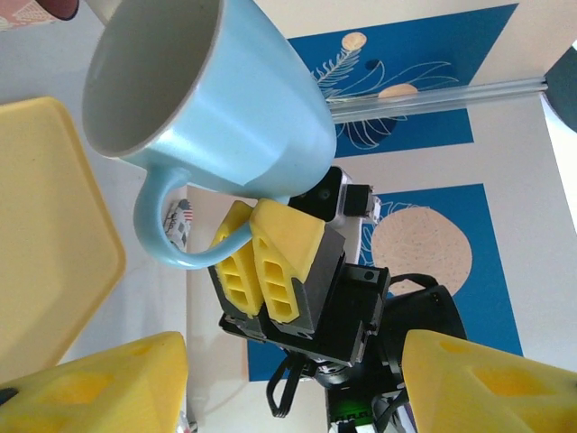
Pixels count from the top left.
Prompt: Fingertips: closer than 4 cm to the blue mug near (201, 96)? Reply YES or NO.
Response: NO

Prompt: Work out how the tool tip must move in its own frame to touch the handle near (163, 179).
Response: 4.6 cm to the left, 2.9 cm up, 4.9 cm forward

Prompt: does the tool need to go right to center on the yellow tray near (60, 247)
Reply YES or NO.
Response: NO

Prompt: remaining TCP advance to the yellow tray near (60, 247)?
Response: ~30.5 cm

